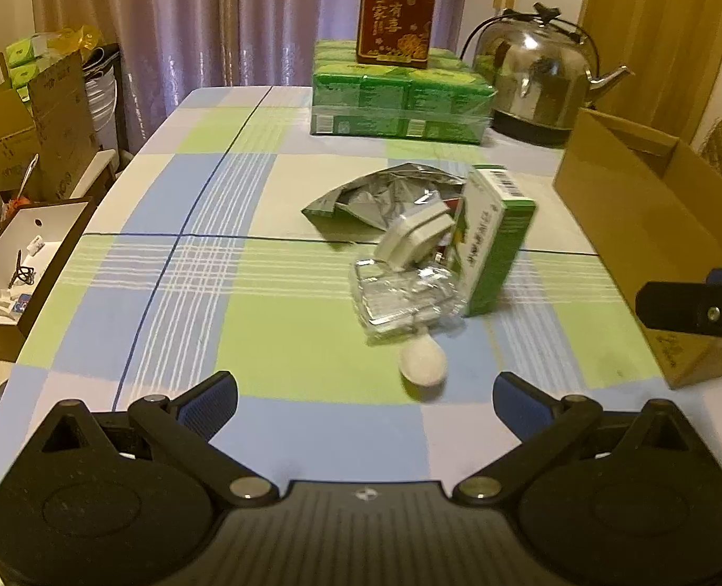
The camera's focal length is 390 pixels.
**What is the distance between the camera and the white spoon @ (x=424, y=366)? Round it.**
The depth is 27 cm.

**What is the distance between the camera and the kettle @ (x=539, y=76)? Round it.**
The depth is 53 cm.

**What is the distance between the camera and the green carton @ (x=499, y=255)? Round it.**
The depth is 27 cm.

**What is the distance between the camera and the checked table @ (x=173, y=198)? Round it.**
The depth is 40 cm.

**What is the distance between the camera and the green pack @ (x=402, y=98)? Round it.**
The depth is 49 cm.

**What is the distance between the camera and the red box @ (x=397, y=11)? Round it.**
The depth is 44 cm.

